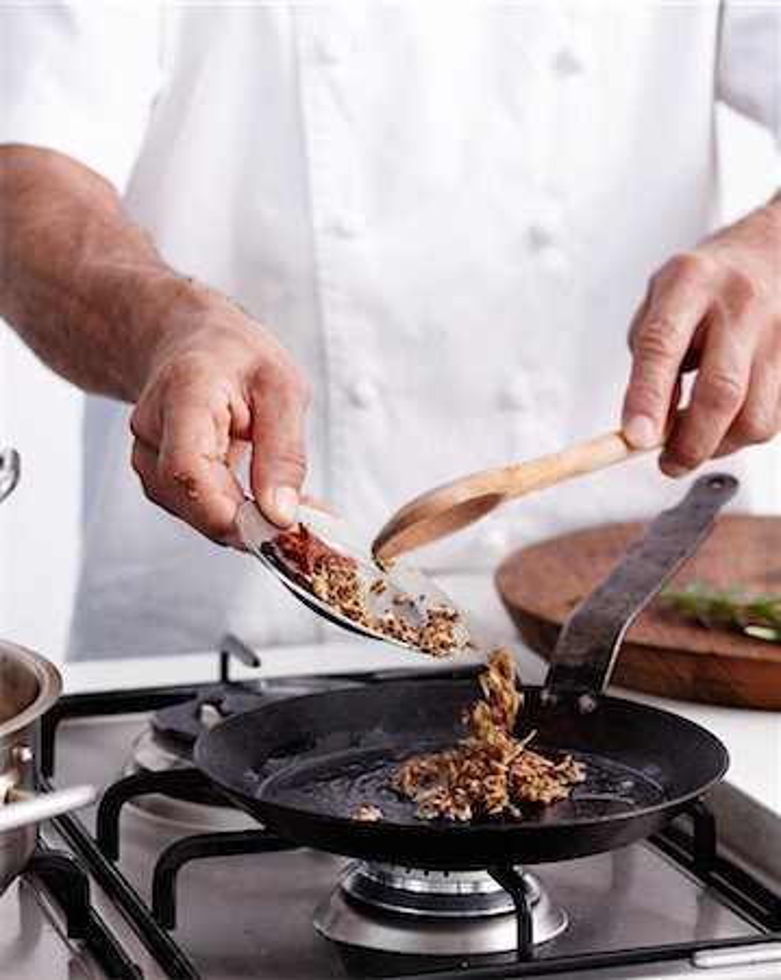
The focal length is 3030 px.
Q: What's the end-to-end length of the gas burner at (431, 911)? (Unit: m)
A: 0.09
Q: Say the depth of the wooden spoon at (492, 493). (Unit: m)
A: 1.23
